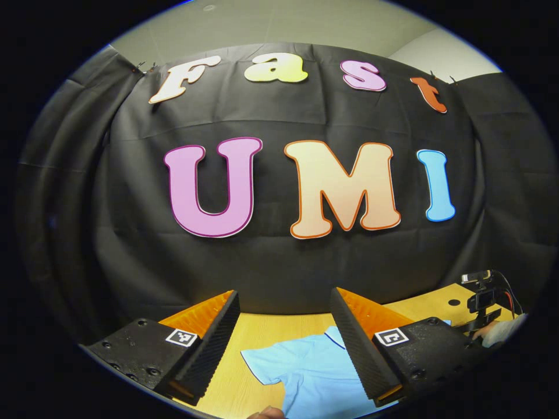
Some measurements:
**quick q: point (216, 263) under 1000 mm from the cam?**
Yes

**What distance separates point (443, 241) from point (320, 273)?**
463 mm

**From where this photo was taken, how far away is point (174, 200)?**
487 mm

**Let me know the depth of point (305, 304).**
491 mm

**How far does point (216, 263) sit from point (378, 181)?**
529 mm

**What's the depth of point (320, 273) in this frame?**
477 mm

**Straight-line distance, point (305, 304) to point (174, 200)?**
524 mm

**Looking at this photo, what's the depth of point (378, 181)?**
465 mm

